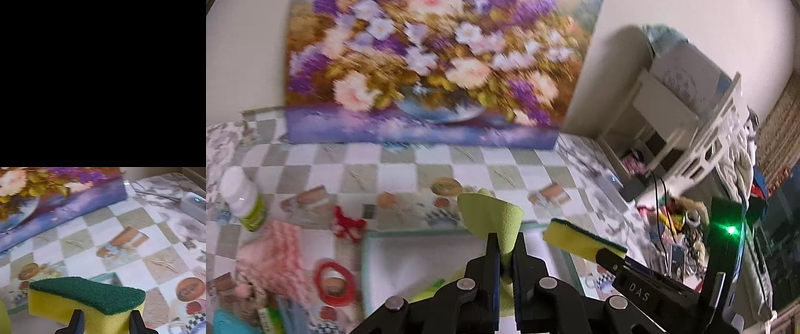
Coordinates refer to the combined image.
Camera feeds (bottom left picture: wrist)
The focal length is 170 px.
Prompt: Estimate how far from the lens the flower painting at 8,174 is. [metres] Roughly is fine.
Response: Looks like 0.32 m.

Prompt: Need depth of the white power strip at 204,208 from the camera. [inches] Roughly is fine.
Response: Roughly 12 in from the viewpoint.

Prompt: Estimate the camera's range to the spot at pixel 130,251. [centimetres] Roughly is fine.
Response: The depth is 32 cm.

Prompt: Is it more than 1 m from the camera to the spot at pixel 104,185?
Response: No.

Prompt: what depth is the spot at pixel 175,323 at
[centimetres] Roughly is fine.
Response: Looks like 22 cm.

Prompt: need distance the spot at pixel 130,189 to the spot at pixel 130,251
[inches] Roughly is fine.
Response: Straight line: 8 in.

